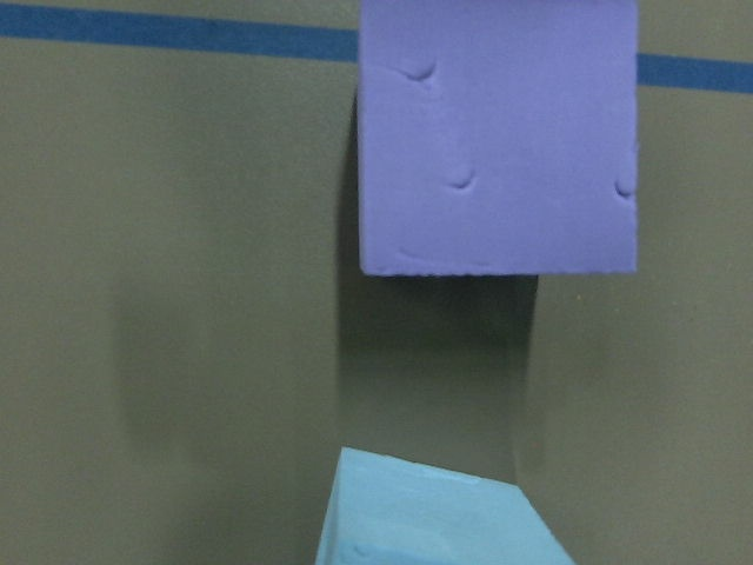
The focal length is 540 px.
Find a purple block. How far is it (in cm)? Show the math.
Position in the image: (498, 144)
Endpoints: (359, 137), (635, 137)
Size in the image = 635 - 359 = 276 px
Real size ≈ 7.1 cm
Depth = focal length * real size / size in the image = 540 * 7.1 / 276 = 13.9 cm
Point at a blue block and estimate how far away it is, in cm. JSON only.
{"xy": [395, 512], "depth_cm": 14.8}
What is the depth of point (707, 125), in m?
0.204
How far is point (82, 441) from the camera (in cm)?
19.7
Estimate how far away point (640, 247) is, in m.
0.204
